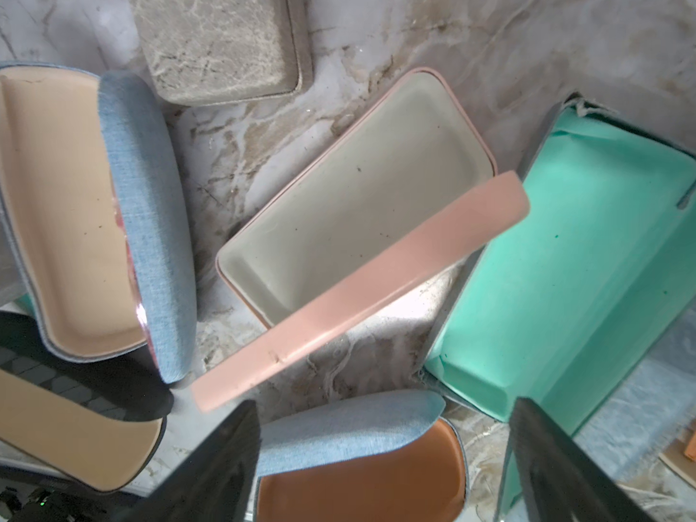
Q1. Left or right: where is the teal-lined case at pixel (581, 265) relative to the jaws?
A1. Right, no doubt.

Q2. After going 20 cm forward, am I still short of the teal-lined case at pixel (581, 265)? Return a boolean.
A2. False

